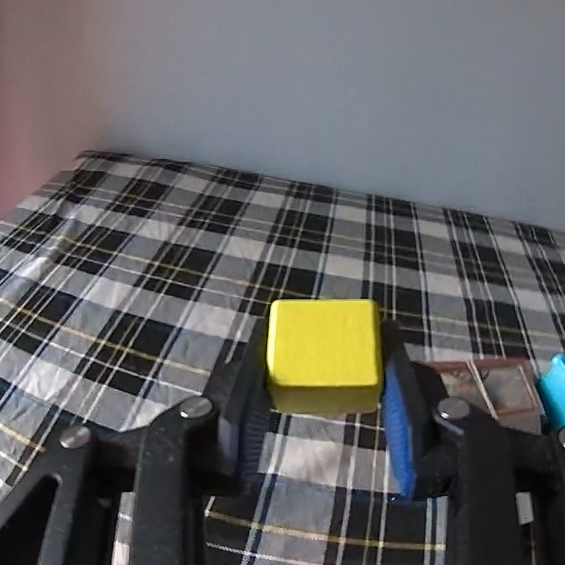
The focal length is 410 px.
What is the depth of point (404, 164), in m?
0.349
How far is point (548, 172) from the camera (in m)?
0.333
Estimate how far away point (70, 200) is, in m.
0.291
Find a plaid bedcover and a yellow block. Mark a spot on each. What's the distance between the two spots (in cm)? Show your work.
Plaid bedcover: at (99, 305), depth ≈ 20.6 cm
Yellow block: at (323, 346), depth ≈ 10.0 cm
Offset across the image ≈ 13.1 cm
Depth offset = 20.6 - 10.0 = 10.6 cm
Straight-line distance = √(offset across the image² + depth offset²) = √(13.1² + 10.6²) = 16.9 cm
